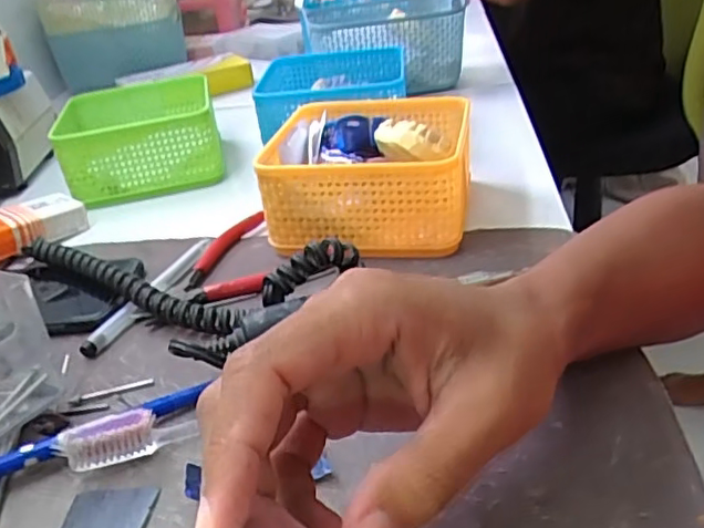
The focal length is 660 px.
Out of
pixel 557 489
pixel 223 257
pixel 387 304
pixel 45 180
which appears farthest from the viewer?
pixel 45 180

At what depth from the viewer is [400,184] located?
395 millimetres

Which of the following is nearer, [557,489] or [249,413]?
[249,413]

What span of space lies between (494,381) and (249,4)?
1.132 meters

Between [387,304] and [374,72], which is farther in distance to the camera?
[374,72]

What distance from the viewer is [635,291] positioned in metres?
0.289

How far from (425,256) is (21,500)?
25.4 cm

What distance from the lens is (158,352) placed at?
1.190 ft

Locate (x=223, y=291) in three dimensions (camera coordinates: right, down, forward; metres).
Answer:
(-0.078, 0.017, 0.400)

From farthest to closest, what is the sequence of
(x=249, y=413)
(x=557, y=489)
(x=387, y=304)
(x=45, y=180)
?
(x=45, y=180), (x=557, y=489), (x=387, y=304), (x=249, y=413)

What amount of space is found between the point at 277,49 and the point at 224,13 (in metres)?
0.226

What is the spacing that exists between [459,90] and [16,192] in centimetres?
44.8

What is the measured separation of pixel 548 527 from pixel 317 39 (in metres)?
0.538

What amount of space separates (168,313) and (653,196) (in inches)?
10.86

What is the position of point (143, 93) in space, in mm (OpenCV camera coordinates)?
(-201, -164, 639)

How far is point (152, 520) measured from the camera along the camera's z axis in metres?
0.267

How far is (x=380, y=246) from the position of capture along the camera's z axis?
0.418 metres

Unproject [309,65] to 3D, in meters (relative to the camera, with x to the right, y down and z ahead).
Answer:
(-0.042, -0.195, 0.652)

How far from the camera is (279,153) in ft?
1.469

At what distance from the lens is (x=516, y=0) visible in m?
1.093

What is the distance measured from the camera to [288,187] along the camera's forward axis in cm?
40.8

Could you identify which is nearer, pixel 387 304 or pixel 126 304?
pixel 387 304

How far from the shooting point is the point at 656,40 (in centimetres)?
122.0
